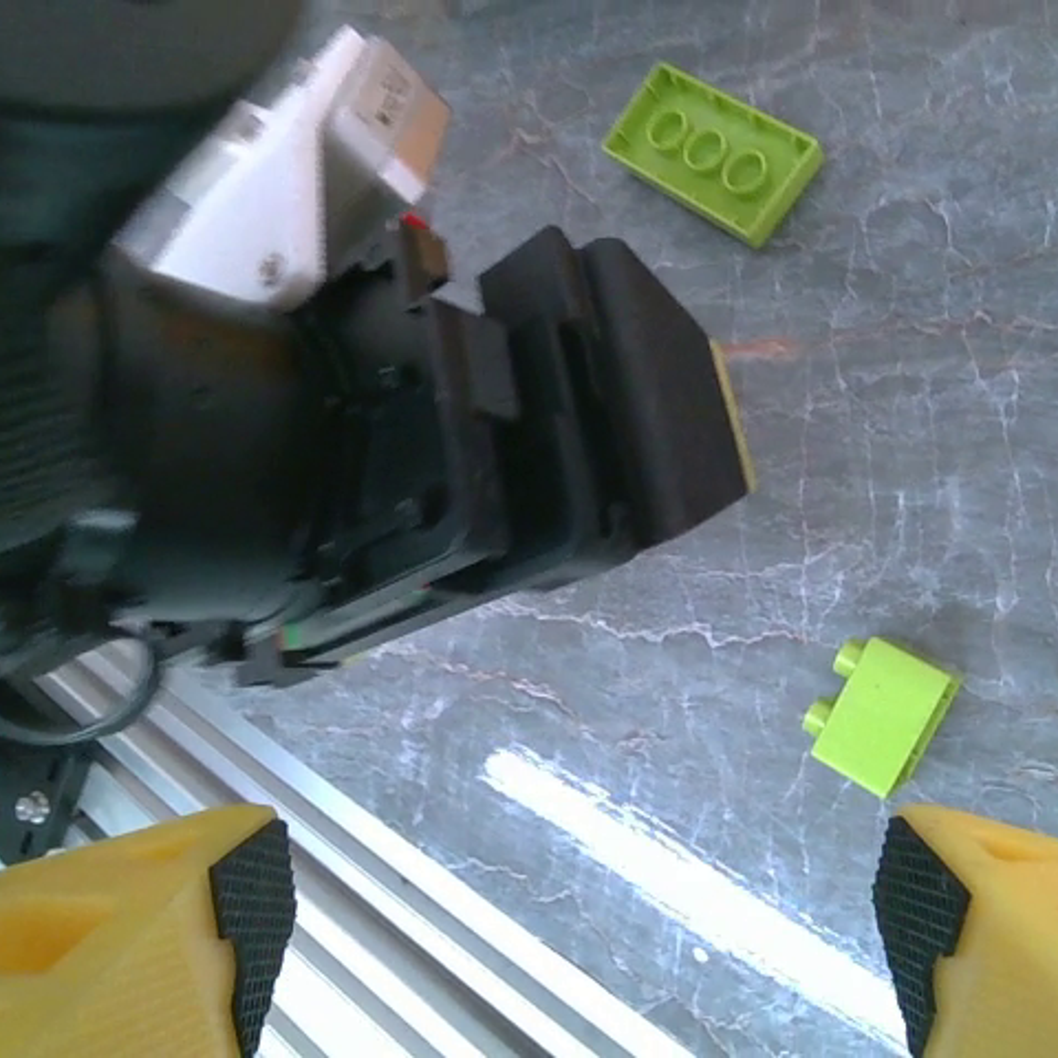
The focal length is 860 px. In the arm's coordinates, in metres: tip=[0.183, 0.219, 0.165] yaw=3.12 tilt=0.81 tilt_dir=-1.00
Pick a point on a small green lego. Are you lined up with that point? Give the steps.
Small green lego: at (871, 732)
Going straight down, the gripper lands at: (848, 763)
Offset right in the picture ≈ 0.005 m
Offset up in the picture ≈ 0.006 m
Picture right, in the arm's axes = (cos(yaw), sin(yaw)) = (cos(3.12), sin(3.12)) = (-1.000, 0.022)
Picture up, in the arm's axes = (-sin(yaw), cos(yaw)) = (-0.022, -1.000)
Move = offset right * picture right + offset up * picture up = 0.005 * (-1.000, 0.022) + 0.006 * (-0.022, -1.000) = (-0.005, -0.006) m
Goal = tip + move = (0.183, 0.219) + (-0.005, -0.006) = (0.178, 0.213) m
Distance to move = sqrt((-0.005)^2 + (-0.006)^2) = 0.008 m
Lined up (within 0.02 m)? 0.008 < 0.02, so yes
